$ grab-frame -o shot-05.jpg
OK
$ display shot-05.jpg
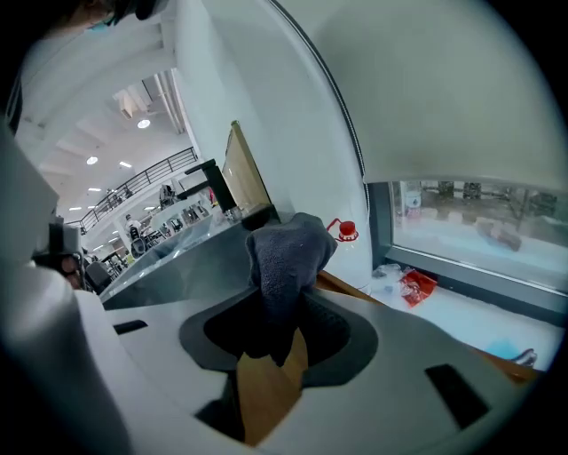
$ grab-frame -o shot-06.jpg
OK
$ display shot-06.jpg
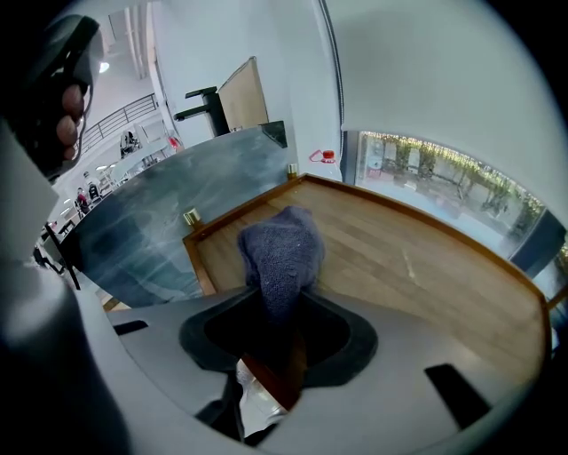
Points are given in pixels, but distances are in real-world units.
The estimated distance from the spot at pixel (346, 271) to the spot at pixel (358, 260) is 2.1 cm.
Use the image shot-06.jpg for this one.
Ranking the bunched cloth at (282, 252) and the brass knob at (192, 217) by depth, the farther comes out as the brass knob.
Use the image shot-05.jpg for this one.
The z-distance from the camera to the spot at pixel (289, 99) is 21.2 cm.
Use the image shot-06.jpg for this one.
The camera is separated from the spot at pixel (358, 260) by 14.0 cm.
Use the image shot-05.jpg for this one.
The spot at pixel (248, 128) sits 23.2 cm from the camera.
